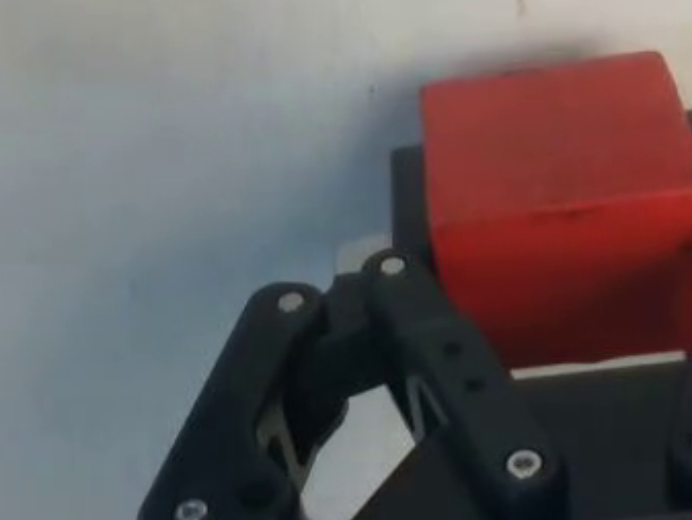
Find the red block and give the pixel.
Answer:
(557, 198)

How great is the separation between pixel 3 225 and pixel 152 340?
0.046 meters

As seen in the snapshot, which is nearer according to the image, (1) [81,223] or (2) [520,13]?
(2) [520,13]

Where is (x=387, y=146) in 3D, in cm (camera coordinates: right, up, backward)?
(0.9, 2.5, -27.9)

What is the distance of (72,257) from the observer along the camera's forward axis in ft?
0.958

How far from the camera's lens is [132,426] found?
0.325m

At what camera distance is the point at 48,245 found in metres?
0.290

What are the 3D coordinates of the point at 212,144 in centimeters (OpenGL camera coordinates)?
(-2.9, 2.5, -27.6)

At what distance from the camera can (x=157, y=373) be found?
0.315m

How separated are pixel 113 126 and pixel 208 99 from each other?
0.021m

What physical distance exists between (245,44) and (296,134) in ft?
0.078

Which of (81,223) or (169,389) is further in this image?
(169,389)

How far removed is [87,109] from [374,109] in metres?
0.061

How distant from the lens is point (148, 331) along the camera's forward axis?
30.6cm

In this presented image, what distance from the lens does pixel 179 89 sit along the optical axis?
0.268 meters

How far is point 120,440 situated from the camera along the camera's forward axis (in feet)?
1.077

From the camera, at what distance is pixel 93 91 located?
267 mm
